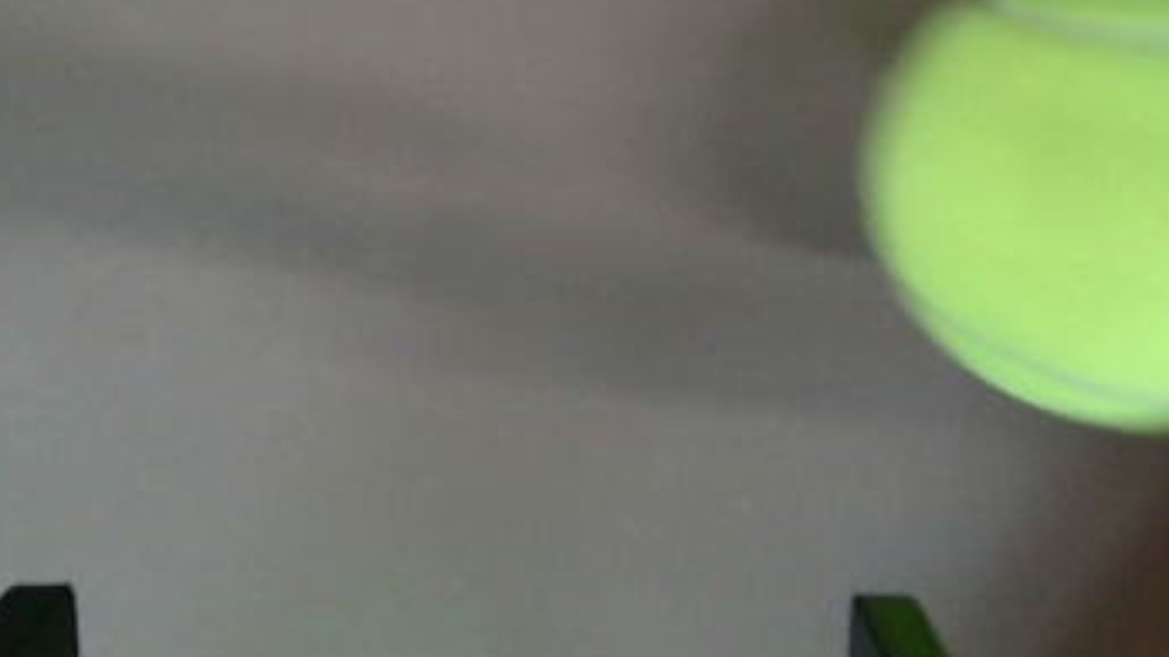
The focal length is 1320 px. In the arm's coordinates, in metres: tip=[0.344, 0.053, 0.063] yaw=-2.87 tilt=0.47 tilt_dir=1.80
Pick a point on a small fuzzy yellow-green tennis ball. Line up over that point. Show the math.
Small fuzzy yellow-green tennis ball: pixel (1136, 191)
Where the gripper would land: (494, 350)
Gap right in the image ≈ 0.069 m
Gap up in the image ≈ 0.064 m
Image right, in the arm's axes = (cos(yaw), sin(yaw)) = (cos(-2.87), sin(-2.87)) = (-0.963, -0.268)
Image up, in the arm's axes = (-sin(yaw), cos(yaw)) = (0.268, -0.963)
Move = gap right * image right + gap up * image up = 0.069 * (-0.963, -0.268) + 0.064 * (0.268, -0.963) = (-0.049, -0.080) m
Goal = tip + move = (0.344, 0.053) + (-0.049, -0.080) = (0.295, -0.027) m
Distance to move = sqrt((-0.049)^2 + (-0.080)^2) = 0.094 m
Lined up to begin with (within 0.02 m)? 0.094 >= 0.02, so no
